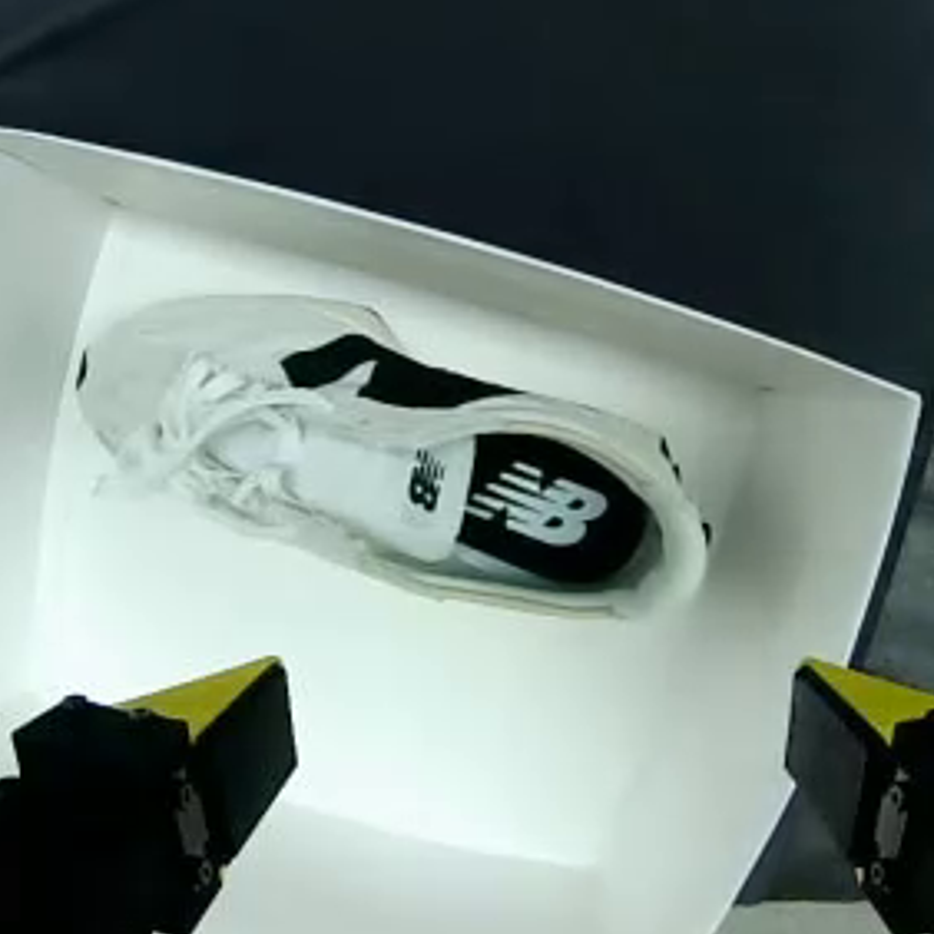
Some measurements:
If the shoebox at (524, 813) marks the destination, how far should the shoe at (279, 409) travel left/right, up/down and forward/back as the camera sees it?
9.1cm right, 22.8cm down and 9.2cm forward.
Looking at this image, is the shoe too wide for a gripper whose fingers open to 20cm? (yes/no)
No.
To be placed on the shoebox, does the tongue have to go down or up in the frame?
Down.
